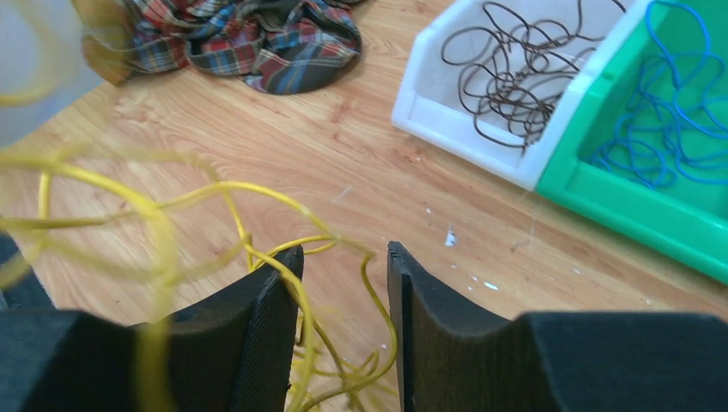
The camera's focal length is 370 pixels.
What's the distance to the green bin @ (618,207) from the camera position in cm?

Around 21.2 cm

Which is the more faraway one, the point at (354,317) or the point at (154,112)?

The point at (154,112)

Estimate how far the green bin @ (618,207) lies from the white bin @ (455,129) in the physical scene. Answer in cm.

Around 11.1 cm

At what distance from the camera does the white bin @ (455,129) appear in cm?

Around 26.4 cm

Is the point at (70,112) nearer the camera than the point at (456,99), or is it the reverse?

The point at (456,99)

